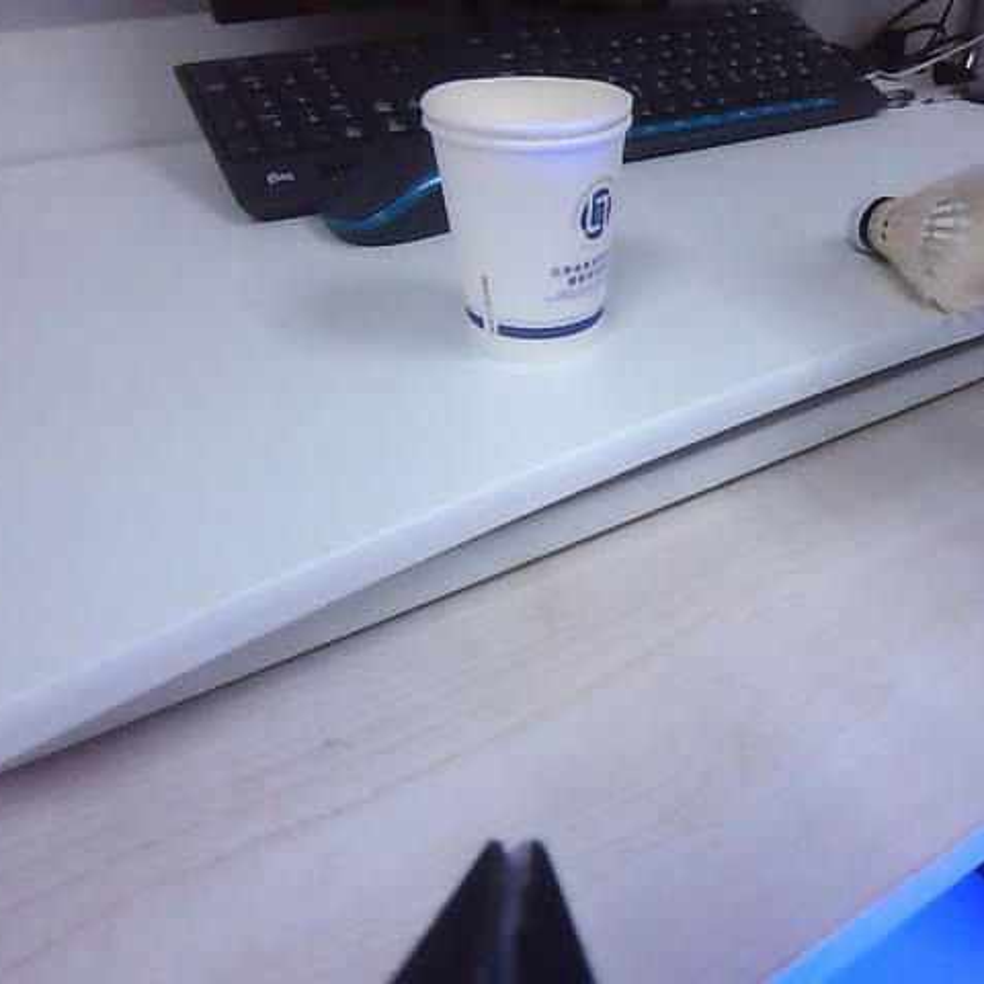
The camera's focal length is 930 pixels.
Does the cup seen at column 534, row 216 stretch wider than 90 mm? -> Nope.
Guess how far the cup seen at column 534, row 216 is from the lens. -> 316 mm.
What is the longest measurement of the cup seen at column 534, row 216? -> 95 mm.
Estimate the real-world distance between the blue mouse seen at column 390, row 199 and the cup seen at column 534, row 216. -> 150 mm.
